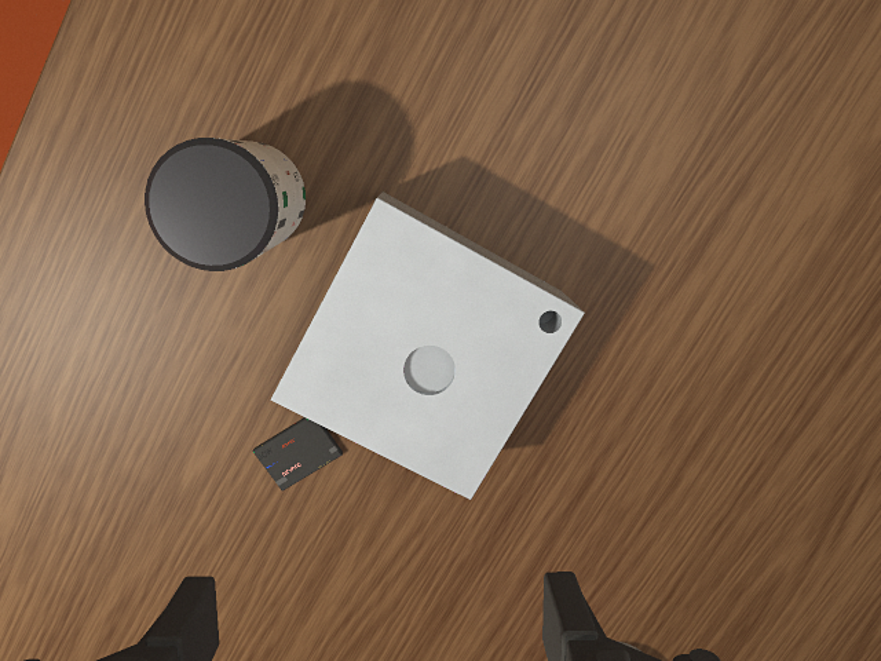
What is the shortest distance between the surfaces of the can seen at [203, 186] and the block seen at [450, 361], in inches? 1.6
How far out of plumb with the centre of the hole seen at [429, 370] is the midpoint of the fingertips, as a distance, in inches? 1.8
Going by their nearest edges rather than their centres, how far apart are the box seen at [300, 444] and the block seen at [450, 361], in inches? 0.9
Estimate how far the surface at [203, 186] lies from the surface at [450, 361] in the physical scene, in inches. 7.2
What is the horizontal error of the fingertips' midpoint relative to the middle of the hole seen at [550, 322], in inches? 3.6
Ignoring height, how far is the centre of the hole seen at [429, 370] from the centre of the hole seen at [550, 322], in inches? 3.3
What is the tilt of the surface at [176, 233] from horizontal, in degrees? 0
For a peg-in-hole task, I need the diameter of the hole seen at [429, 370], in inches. 1.3
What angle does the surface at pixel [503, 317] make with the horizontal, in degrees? 0
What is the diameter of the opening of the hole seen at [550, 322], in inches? 0.6
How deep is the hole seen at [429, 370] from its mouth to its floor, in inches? 0.2
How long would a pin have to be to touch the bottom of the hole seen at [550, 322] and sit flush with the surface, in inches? 1.2
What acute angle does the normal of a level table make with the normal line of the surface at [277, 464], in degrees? 0
